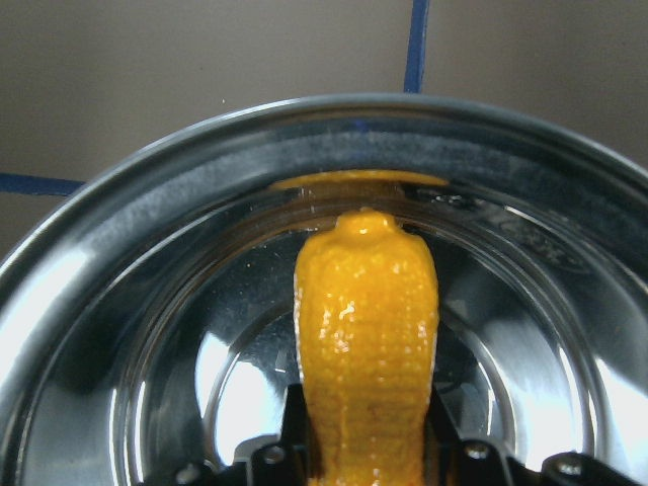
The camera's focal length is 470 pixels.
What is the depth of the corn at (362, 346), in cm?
14.0
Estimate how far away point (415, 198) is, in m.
0.156
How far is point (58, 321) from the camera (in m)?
0.132
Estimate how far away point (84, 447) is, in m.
0.158
